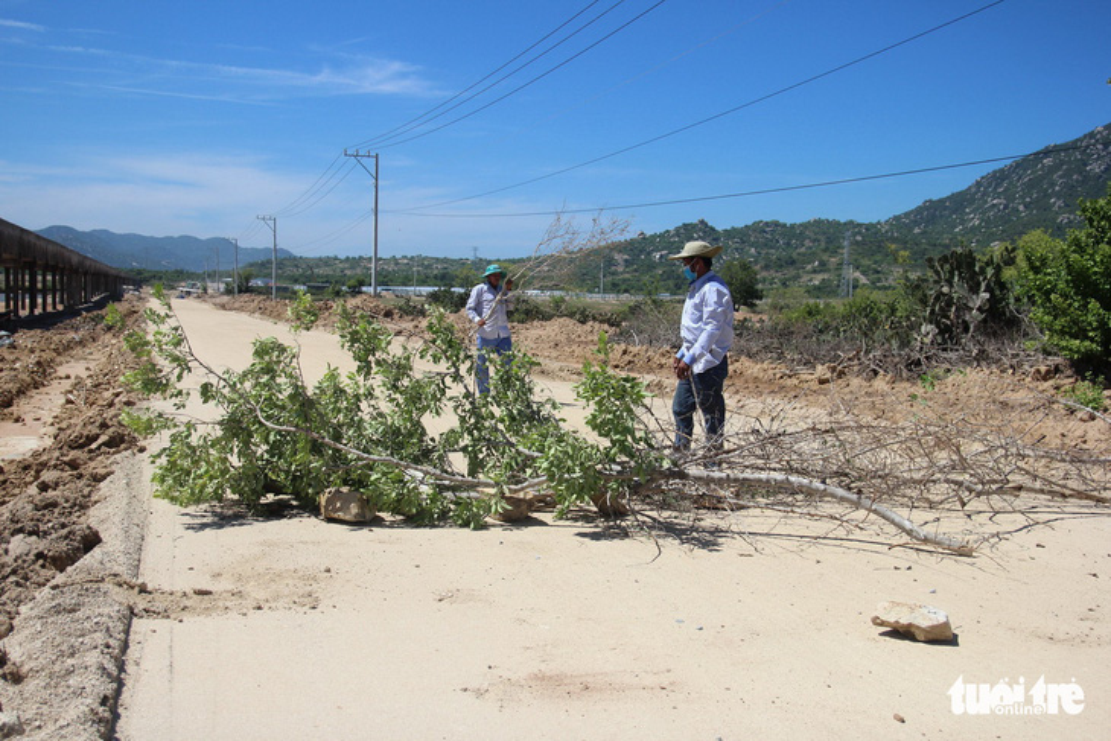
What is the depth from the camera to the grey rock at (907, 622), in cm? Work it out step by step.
Edges: (870, 617), (954, 636)
True size across the view ≈ 38.1 cm
Apparent size = √((954 − 870)² + (636 − 617)²) = 86 px
Focal length ≈ 820 px
Depth = focal length × true size ÷ apparent size = 820 × 38.1 ÷ 86 = 363.3 cm
